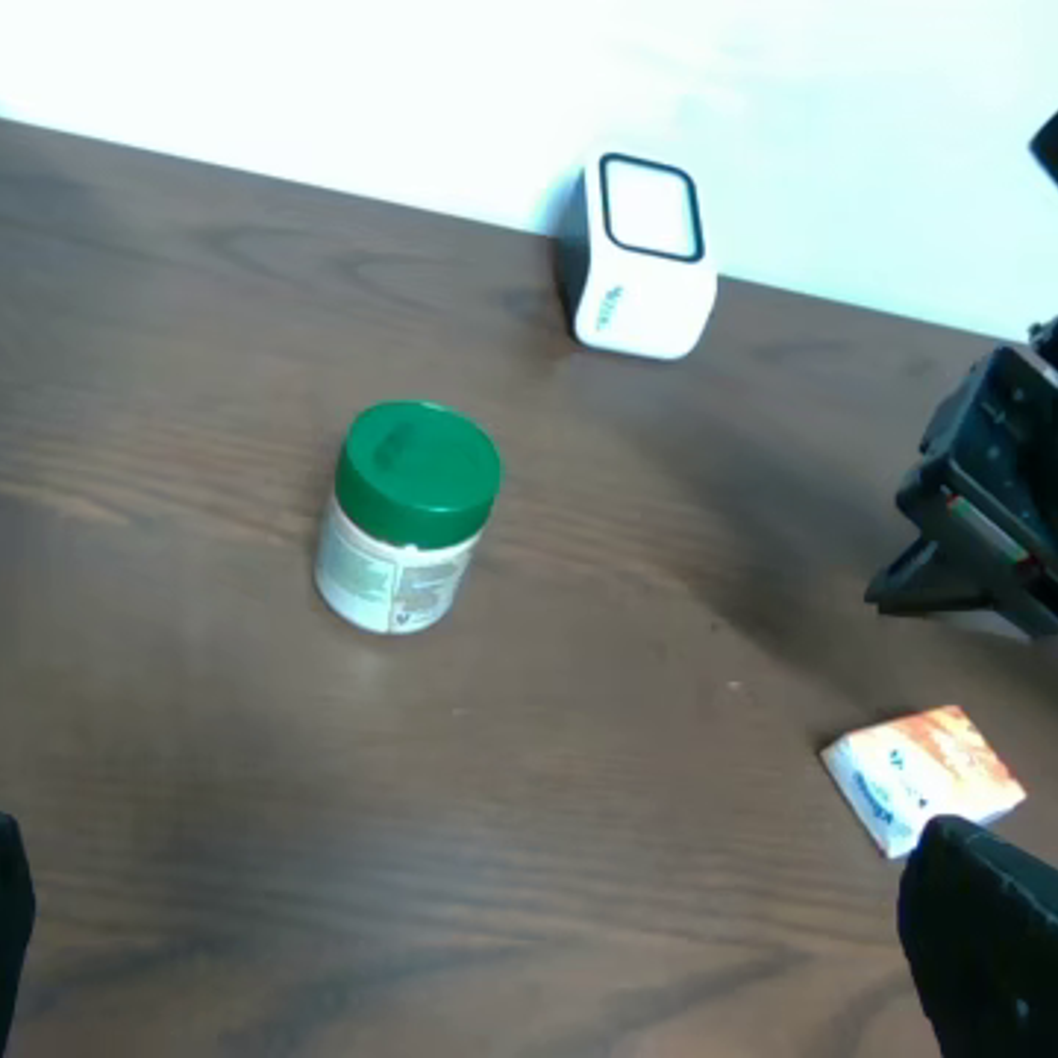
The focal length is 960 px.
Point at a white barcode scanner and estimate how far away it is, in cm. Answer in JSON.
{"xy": [639, 277], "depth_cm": 58.9}
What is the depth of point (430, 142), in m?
0.66
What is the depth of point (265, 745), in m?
0.37
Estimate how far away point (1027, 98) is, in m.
0.66
